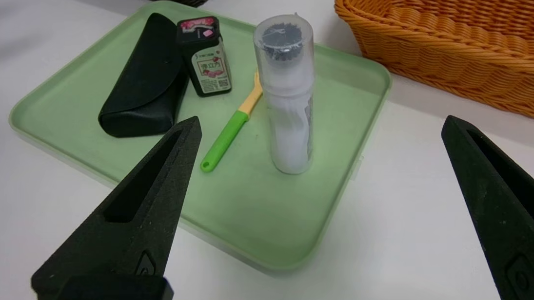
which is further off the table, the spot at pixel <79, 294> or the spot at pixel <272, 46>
The spot at pixel <79, 294> is higher.
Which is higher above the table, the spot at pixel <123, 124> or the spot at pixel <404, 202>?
The spot at pixel <123, 124> is higher.
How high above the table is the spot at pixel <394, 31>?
It's 0.083 m up.
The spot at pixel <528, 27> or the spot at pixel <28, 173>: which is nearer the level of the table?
It's the spot at pixel <28, 173>.
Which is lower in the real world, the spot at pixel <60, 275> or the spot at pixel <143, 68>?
It's the spot at pixel <143, 68>.
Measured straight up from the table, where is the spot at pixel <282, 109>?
It's 0.101 m up.
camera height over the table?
It's 0.277 m up.
